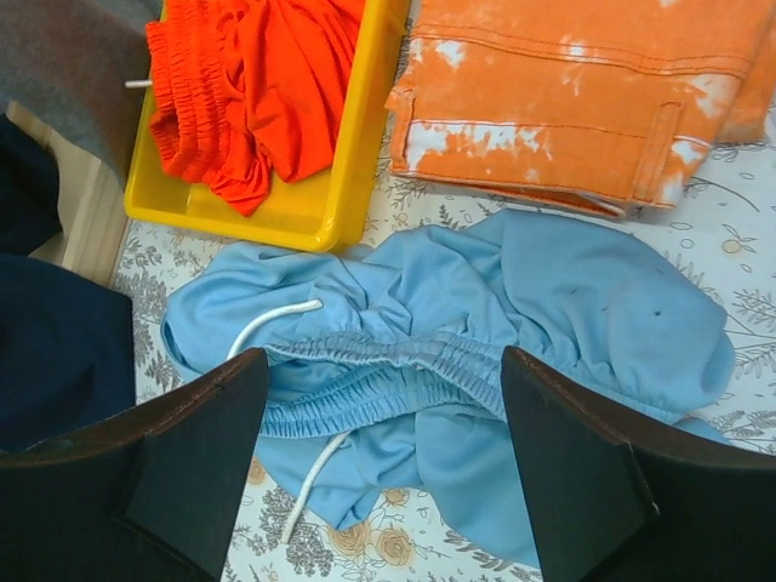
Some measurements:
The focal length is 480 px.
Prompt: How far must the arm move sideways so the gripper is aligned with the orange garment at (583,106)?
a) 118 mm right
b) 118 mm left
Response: a

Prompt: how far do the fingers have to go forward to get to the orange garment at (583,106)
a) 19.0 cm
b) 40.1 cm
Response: a

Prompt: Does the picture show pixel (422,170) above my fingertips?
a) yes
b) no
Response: a

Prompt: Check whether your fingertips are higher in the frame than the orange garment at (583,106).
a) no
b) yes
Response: a

